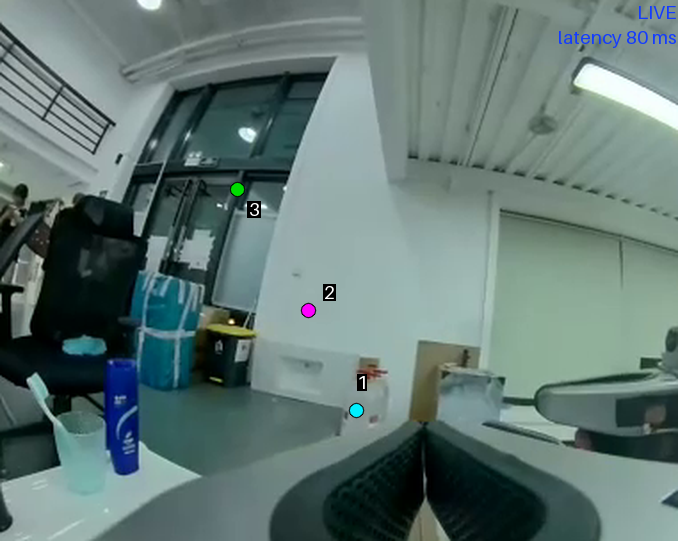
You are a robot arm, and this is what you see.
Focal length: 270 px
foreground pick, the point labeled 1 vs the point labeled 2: the point labeled 1
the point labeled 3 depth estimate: 3.5 m
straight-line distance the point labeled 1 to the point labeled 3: 3.0 m
